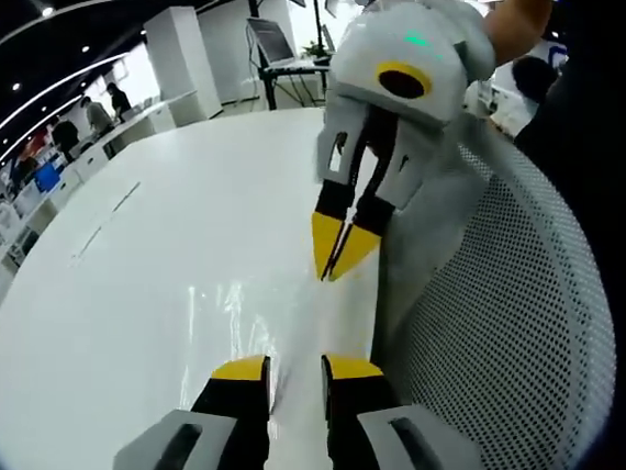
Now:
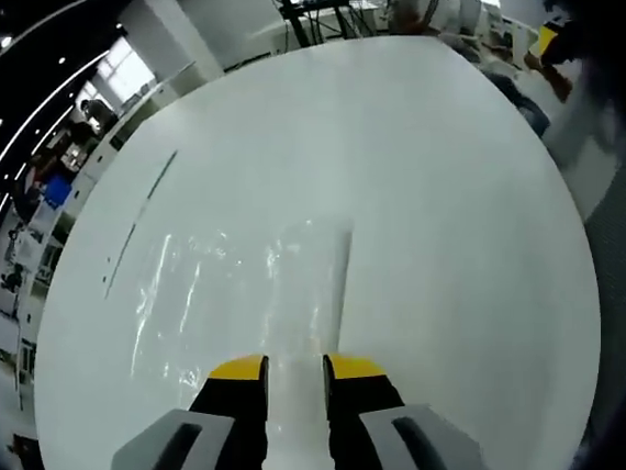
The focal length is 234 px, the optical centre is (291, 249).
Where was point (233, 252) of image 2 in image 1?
[142, 250]
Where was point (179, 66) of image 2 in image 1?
[182, 91]
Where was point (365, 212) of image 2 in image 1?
[203, 239]
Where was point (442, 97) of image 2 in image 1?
[311, 165]
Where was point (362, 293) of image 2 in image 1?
[182, 277]
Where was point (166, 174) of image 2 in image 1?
[129, 197]
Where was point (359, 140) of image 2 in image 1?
[228, 197]
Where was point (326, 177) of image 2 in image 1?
[198, 218]
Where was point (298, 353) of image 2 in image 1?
[147, 300]
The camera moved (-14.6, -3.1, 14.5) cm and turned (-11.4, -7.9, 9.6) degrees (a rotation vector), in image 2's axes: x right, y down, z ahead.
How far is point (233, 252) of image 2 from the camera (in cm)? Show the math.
In image 1: (142, 250)
Lens distortion: too large to triangulate
Estimated depth ≈ 21.0 cm
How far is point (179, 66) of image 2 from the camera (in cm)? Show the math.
In image 1: (182, 91)
Lens distortion: too large to triangulate
Estimated depth ≈ 290.7 cm
